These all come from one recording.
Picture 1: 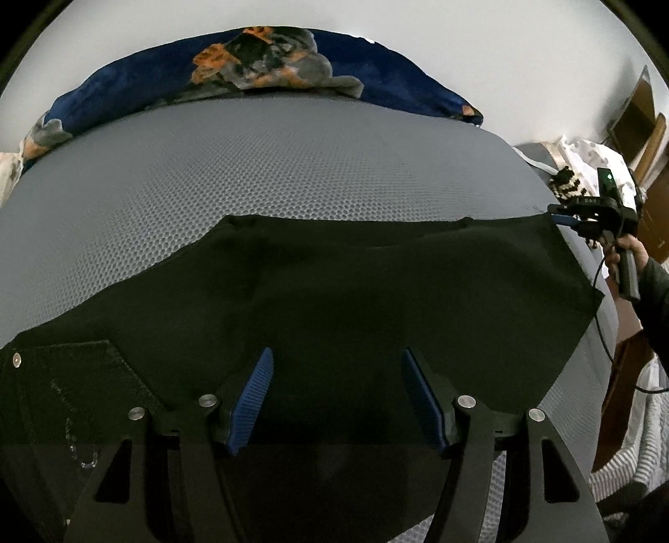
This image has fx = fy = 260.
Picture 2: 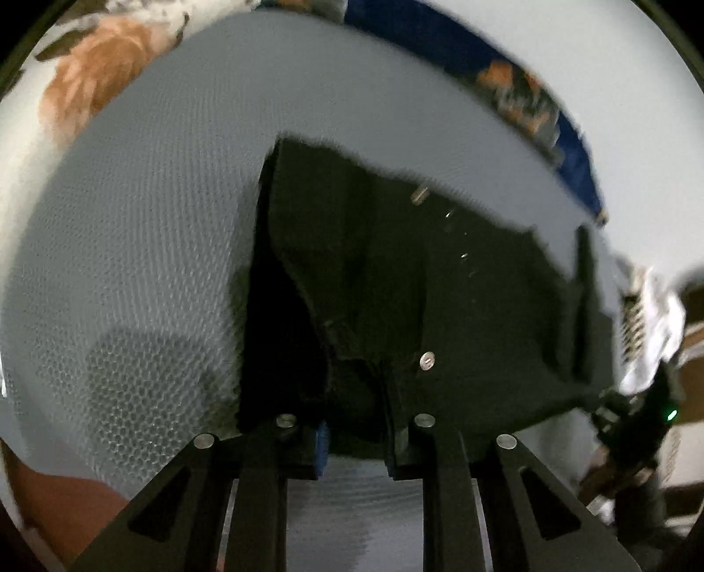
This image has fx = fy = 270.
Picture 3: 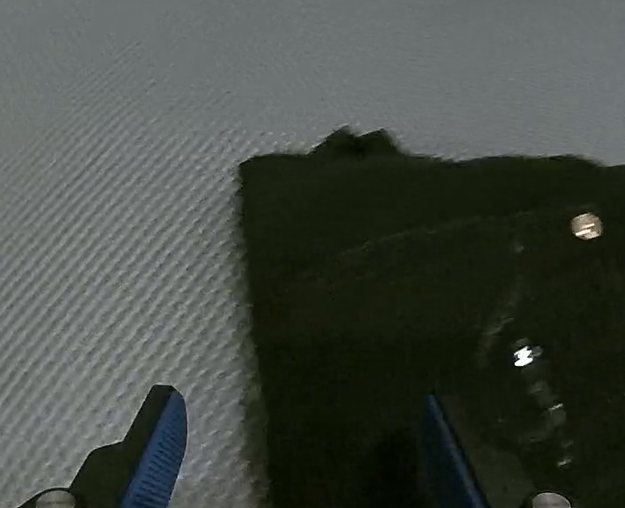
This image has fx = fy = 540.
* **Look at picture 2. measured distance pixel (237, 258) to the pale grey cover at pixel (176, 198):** 6.9 cm
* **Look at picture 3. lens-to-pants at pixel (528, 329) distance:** 15.5 cm
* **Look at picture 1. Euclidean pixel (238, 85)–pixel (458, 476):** 46.9 cm
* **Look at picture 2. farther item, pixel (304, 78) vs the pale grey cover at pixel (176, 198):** pixel (304, 78)
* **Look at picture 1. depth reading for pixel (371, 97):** 37.0 cm
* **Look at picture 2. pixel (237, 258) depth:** 16.7 cm
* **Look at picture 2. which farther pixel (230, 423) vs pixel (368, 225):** pixel (368, 225)
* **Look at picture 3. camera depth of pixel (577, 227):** 17.4 cm
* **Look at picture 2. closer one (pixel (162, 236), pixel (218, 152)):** pixel (162, 236)
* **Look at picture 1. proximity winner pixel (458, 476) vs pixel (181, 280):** pixel (458, 476)
